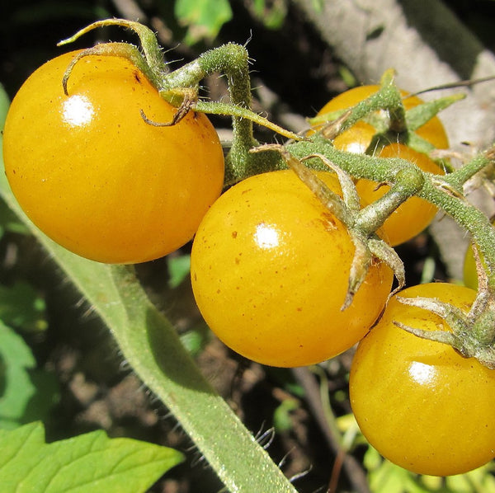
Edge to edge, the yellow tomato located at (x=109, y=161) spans 2.6 cm.
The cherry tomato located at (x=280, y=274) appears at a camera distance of 9.8 cm.
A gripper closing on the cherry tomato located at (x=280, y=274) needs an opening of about 2.3 cm.
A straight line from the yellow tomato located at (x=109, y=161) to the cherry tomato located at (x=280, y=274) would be 2.4 cm long.
